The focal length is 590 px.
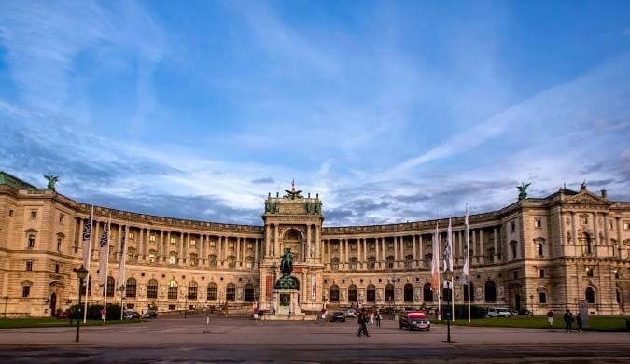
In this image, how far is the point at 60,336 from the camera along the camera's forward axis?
4416cm

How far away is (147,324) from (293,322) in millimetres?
18715

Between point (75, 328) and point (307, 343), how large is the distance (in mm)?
29125

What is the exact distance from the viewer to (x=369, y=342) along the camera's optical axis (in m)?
41.4

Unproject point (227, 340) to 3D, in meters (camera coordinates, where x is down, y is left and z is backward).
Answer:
(11.33, 6.28, -42.09)

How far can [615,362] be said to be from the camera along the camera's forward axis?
27.3 metres

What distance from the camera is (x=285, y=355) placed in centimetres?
3053

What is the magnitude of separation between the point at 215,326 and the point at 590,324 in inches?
1636

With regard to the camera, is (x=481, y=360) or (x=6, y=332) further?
(x=6, y=332)

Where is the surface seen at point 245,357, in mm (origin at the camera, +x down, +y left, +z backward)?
(8674, 3451, -28984)

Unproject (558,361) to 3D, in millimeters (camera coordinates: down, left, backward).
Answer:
(8505, -11531, -27828)

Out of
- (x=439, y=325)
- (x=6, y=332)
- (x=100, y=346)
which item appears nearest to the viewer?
(x=100, y=346)

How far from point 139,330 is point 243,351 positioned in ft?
80.9

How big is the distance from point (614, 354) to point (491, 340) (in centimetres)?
1086

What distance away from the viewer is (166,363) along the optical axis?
26.3m

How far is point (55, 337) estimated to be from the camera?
43031 millimetres

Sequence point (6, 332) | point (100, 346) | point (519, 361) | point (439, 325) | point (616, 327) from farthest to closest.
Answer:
point (439, 325), point (616, 327), point (6, 332), point (100, 346), point (519, 361)

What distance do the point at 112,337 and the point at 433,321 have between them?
158 feet

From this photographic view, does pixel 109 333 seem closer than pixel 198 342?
No

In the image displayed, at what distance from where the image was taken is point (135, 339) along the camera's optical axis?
41.7m

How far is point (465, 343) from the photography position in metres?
39.8

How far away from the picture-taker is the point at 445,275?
5309cm
